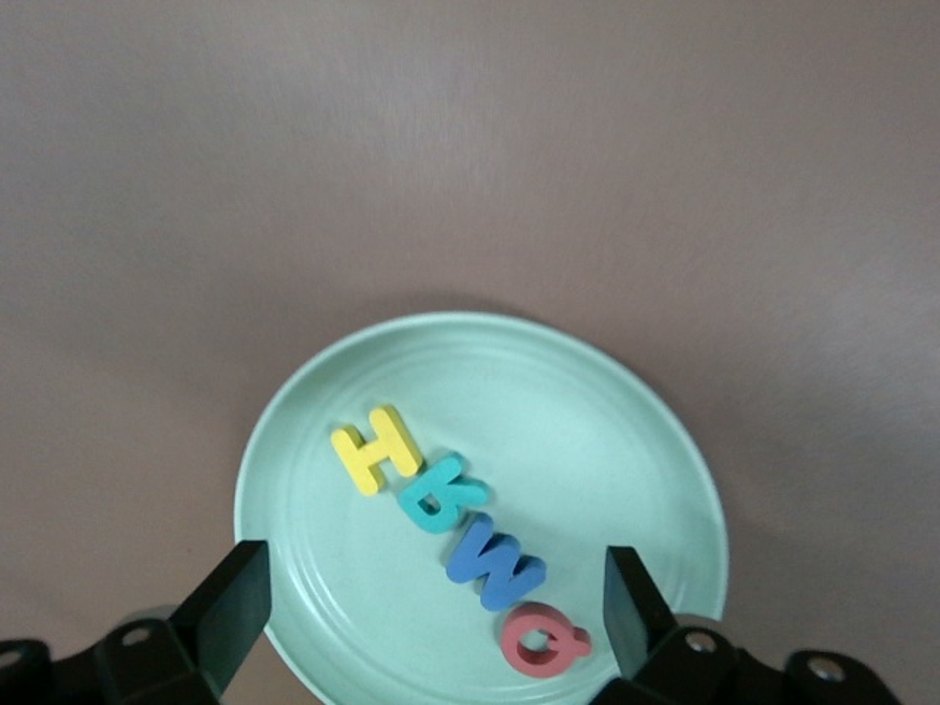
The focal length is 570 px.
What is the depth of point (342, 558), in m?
0.26
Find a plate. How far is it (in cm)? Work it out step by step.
Position in the image: (589, 466)
Edges: (235, 508), (720, 508)
Apparent size = 720 - 235 = 485 px
True size ≈ 19.2 cm
Depth = focal length · true size / apparent size = 570 · 19.2 / 485 = 22.6 cm
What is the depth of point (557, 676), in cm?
25.1
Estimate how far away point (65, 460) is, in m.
0.28
